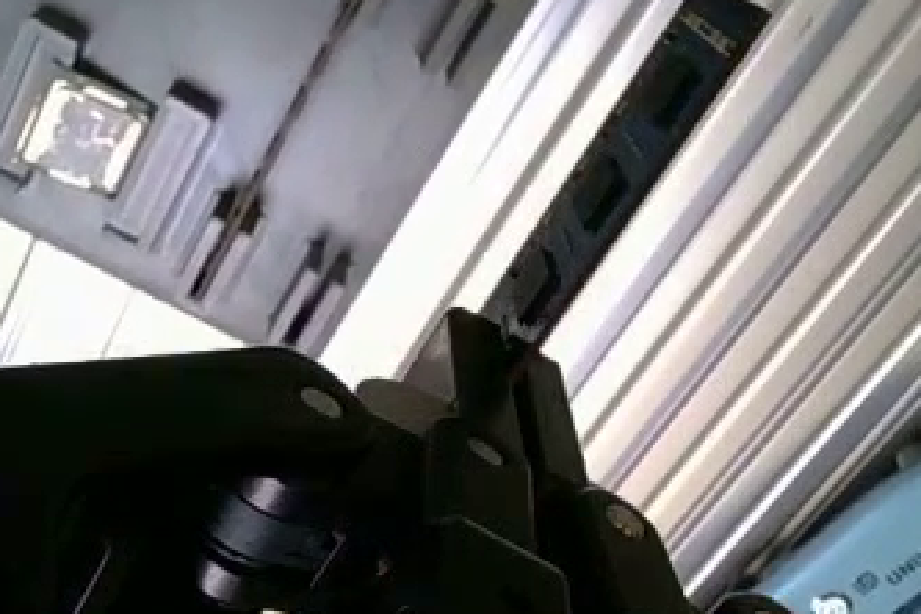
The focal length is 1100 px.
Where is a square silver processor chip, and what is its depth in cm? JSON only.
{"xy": [87, 125], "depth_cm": 35.8}
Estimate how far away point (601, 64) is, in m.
0.365
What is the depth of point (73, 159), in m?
0.364
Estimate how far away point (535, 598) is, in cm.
9.3
